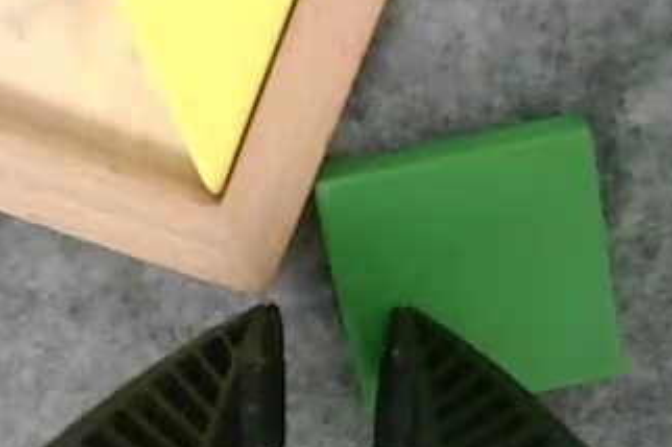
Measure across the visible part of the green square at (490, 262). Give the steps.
Real size ≈ 3.6 cm
Edges: (333, 287), (608, 245)
Size in pixels = √((608 - 333)² + (287 - 245)²) = 278 px
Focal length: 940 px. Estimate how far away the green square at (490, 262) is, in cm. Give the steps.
Depth = focal length × real size / size in pixels = 940 × 3.6 / 278 = 12.2 cm
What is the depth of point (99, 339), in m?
0.130
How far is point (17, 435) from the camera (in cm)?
13.2
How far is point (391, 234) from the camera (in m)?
0.121
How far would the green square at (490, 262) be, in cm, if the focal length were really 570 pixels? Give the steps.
Depth = focal length × real size / size in pixels = 570 × 3.6 / 278 = 7.4 cm
